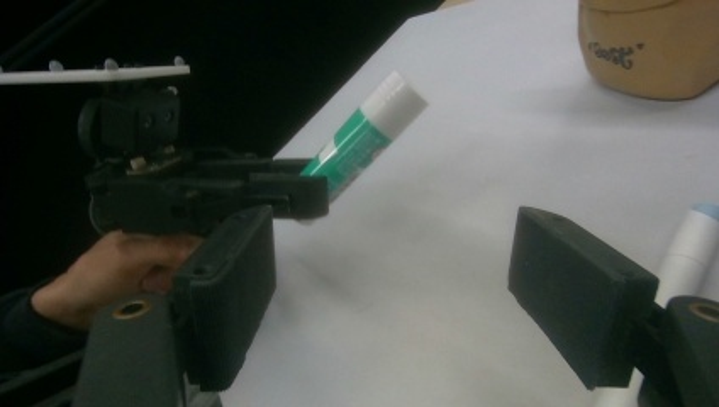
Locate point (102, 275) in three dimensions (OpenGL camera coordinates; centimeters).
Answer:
(-15.8, -4.4, -22.6)

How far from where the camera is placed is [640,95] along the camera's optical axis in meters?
0.211

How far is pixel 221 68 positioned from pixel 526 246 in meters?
1.167

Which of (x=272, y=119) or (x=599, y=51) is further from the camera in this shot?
(x=272, y=119)

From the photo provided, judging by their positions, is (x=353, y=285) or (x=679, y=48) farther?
(x=353, y=285)

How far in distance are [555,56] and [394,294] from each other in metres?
0.230

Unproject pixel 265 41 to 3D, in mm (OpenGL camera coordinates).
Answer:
(-282, 498, -1117)

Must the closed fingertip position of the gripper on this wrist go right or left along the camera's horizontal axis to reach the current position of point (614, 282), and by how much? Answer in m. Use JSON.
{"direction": "right", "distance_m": 0.037}

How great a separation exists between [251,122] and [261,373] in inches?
40.92

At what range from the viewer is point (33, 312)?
237 millimetres

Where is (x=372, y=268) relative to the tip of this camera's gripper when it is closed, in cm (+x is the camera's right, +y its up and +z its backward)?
(0.1, -3.5, -14.0)

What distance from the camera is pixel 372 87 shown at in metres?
0.476

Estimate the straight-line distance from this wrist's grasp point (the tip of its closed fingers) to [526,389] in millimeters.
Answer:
100

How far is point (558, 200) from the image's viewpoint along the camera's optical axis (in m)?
0.203

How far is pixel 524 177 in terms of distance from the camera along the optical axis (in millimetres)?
228

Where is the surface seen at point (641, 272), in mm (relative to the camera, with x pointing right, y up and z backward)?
(52, -12, -67)

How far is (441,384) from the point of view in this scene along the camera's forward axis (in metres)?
0.173

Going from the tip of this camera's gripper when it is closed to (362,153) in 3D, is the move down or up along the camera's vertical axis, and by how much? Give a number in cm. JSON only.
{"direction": "up", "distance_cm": 3.6}

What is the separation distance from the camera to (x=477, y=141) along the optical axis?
27.9cm

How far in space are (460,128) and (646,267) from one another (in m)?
0.176

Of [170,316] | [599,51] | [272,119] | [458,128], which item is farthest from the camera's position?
[272,119]

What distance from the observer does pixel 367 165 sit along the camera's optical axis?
20.2cm

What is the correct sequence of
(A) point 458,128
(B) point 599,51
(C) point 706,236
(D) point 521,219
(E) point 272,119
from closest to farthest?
(D) point 521,219 < (C) point 706,236 < (B) point 599,51 < (A) point 458,128 < (E) point 272,119

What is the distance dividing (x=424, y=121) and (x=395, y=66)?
0.538 feet

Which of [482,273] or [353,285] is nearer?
[482,273]

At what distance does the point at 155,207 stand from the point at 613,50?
261 millimetres

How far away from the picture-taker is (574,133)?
0.230 metres
